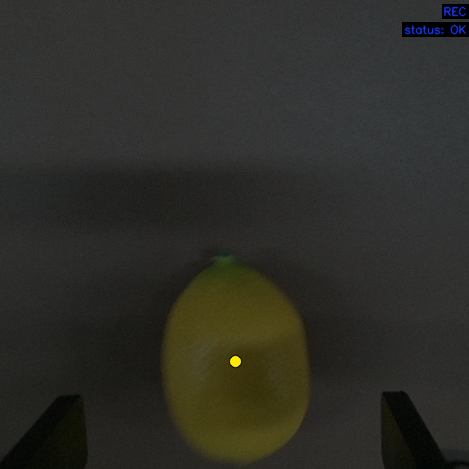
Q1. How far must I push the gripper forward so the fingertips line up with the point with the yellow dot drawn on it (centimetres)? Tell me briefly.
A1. Looks like 4.4cm.

